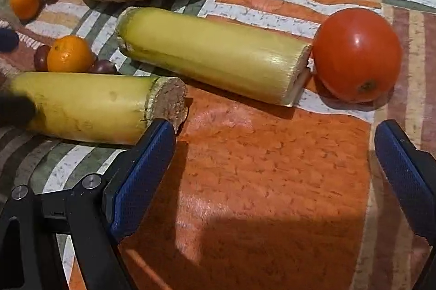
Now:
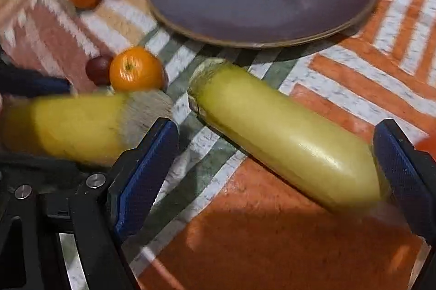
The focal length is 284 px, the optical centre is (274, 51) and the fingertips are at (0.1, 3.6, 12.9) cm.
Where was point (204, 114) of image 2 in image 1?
[132, 48]
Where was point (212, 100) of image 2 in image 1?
[136, 31]
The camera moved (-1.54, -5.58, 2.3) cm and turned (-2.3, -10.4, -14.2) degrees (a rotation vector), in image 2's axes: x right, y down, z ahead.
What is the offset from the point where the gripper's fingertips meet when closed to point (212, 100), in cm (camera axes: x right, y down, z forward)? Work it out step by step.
In image 1: (136, 31)
Lens distortion: large, but it mostly cancels out here
Without the rotation = (136, 31) rotated by (2.3, 10.4, 14.2) degrees = (204, -4)
Shift in y = -4 − 100 = -104 px
Pixels from centre = -4 − 51 = -55 px
Depth = (focal length × move down − pixels from centre × move ahead) / shift = (284 × (-5.58) − (-55) × 2.3) / (-104) = (-1584.72 − (-126.5)) / (-104) = -1458.22 / (-104) = 14.0 cm
Right of the camera = (x − centre x) × depth / focal length = (212 − 274) × 14.0 / 284 = -3.1 cm
Down from the camera = (y − centre y) × depth / focal length = (100 − 51) × 14.0 / 284 = 2.4 cm
Offset = (right, down, depth) − fingertips = (-3.1, 2.4, 14.0) − (0.1, 3.6, 12.9) = (-3.2, -1.2, 1.1) cm
Between the fingers? maybe
